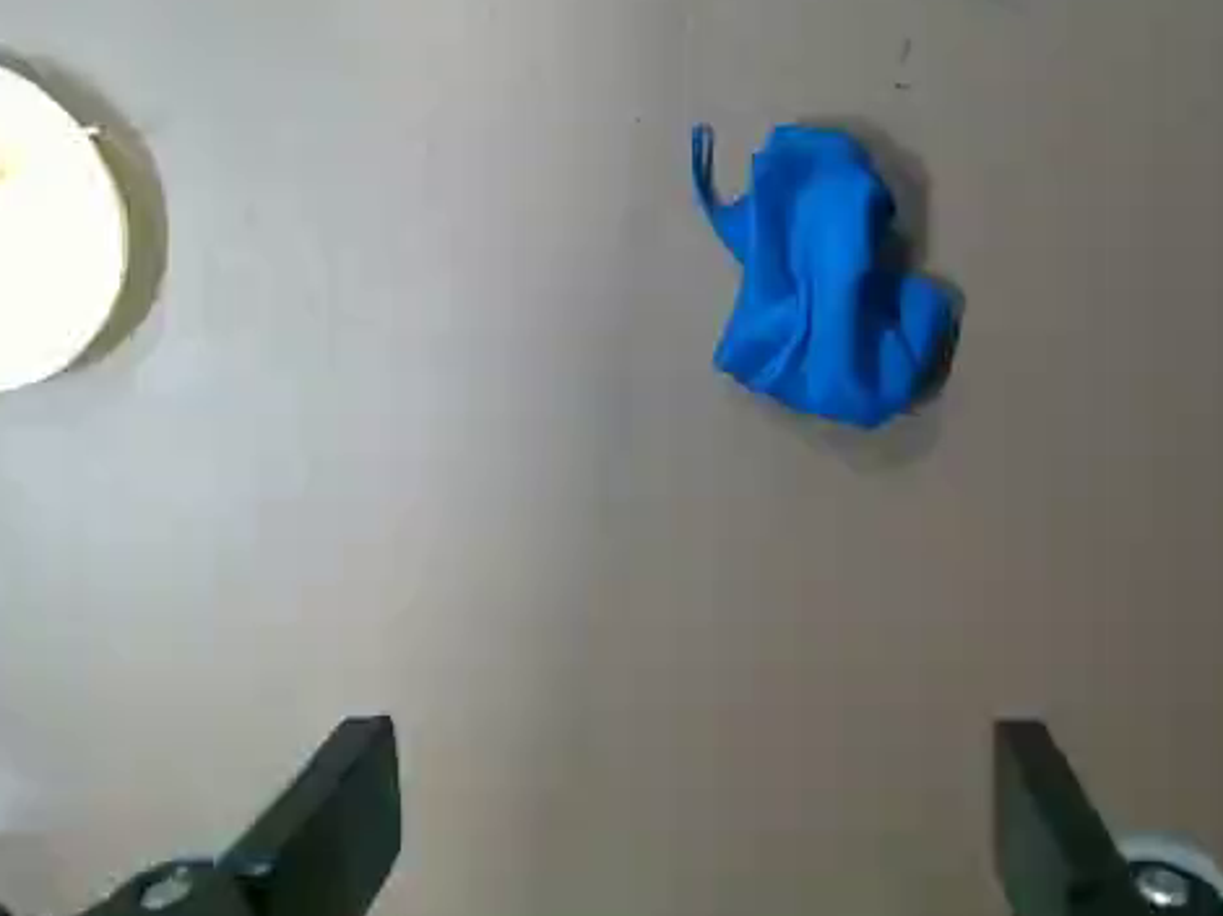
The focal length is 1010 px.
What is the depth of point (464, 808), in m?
0.61
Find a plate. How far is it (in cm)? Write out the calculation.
Location: (14, 269)
Opposite edges: (24, 76), (24, 383)
Size in pixels = 383 - 76 = 307 px
Actual size: about 16.8 cm
Depth = focal length * actual size / size in pixels = 1010 * 16.8 / 307 = 55.3 cm
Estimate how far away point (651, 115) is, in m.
0.55
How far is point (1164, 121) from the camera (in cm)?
53.7
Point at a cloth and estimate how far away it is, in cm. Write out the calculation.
Location: (820, 282)
Opposite edges: (812, 125), (848, 425)
Size in pixels = sqrt((848 - 812)^2 + (425 - 125)^2) = 302 px
Actual size: about 15.7 cm
Depth = focal length * actual size / size in pixels = 1010 * 15.7 / 302 = 52.5 cm
